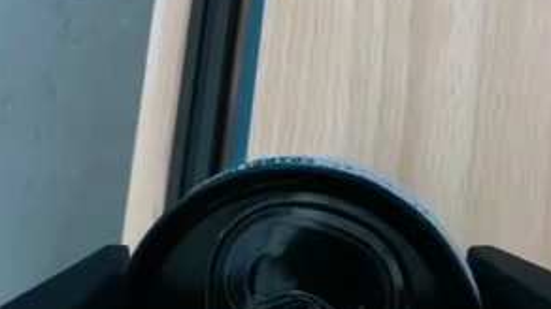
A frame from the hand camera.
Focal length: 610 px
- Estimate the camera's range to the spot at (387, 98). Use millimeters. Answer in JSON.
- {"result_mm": 253}
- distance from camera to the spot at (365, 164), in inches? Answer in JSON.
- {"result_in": 9.9}
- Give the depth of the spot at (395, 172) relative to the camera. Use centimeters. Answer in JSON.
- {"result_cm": 24.8}
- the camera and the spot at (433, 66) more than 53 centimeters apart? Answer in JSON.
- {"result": false}
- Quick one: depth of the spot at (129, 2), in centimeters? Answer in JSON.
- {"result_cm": 118.9}
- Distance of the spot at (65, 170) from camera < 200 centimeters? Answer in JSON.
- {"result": true}
